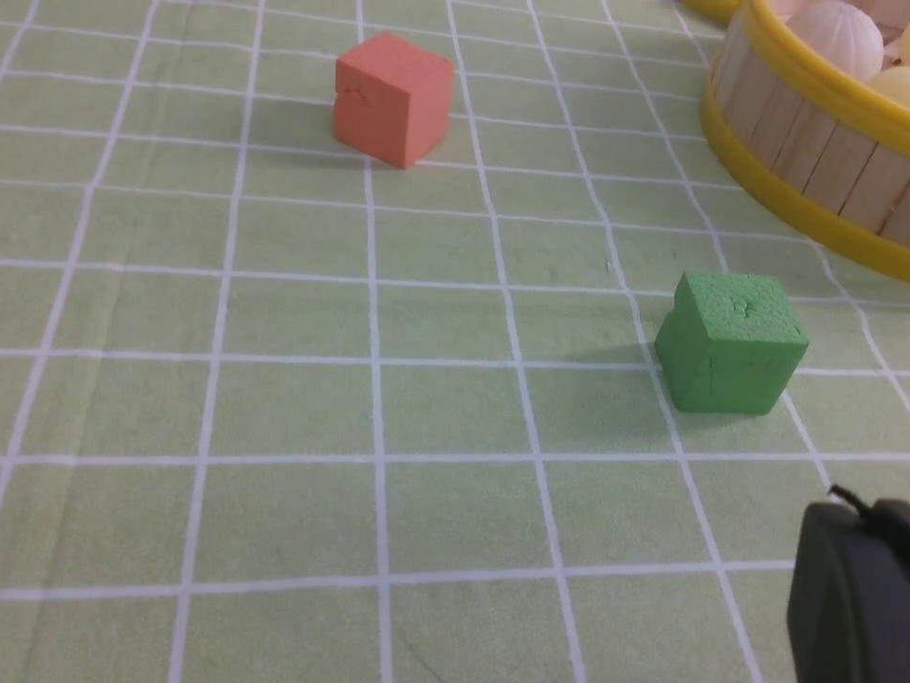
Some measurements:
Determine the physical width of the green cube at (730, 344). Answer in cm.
5.1 centimeters.

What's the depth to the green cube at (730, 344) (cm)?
26.5 centimeters.

